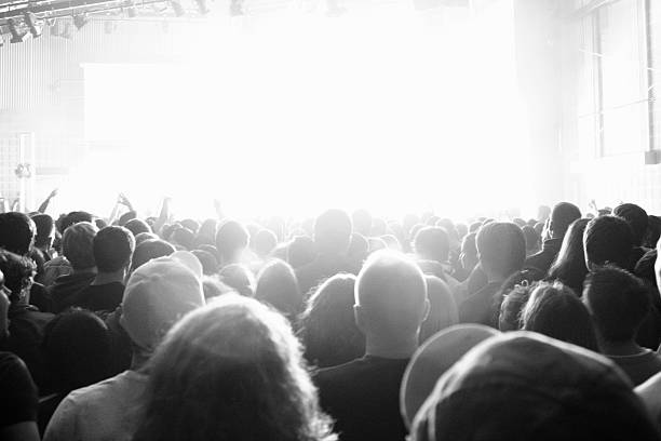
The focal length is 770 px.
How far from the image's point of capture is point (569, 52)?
2030cm

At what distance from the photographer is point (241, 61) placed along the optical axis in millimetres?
27125

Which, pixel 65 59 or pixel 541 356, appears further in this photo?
pixel 65 59

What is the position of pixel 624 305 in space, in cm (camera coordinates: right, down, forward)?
(110, 32, 286)

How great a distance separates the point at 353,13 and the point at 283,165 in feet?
18.9

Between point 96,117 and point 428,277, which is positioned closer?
point 428,277

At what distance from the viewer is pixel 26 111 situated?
1076 inches

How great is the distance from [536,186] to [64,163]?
16.3 m

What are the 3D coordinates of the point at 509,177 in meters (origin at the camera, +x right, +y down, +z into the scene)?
(4.98, -1.19, 21.34)

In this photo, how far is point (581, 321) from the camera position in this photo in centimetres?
256

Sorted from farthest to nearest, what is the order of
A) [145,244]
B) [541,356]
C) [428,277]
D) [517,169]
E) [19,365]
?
[517,169] > [145,244] > [428,277] > [19,365] > [541,356]

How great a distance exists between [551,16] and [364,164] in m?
8.25

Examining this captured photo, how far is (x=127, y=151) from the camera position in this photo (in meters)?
26.3

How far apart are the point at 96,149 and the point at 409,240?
1985 cm

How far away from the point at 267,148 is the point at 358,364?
2425cm

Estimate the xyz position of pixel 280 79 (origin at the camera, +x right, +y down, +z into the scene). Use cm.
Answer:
(-173, -487, 2642)

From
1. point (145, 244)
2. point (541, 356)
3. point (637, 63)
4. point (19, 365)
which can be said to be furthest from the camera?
point (637, 63)

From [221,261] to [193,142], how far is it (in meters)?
20.7

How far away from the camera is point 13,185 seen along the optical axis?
26094 millimetres

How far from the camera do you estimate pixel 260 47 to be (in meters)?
26.8

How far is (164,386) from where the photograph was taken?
4.60ft

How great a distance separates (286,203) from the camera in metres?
26.5

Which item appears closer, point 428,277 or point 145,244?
point 428,277
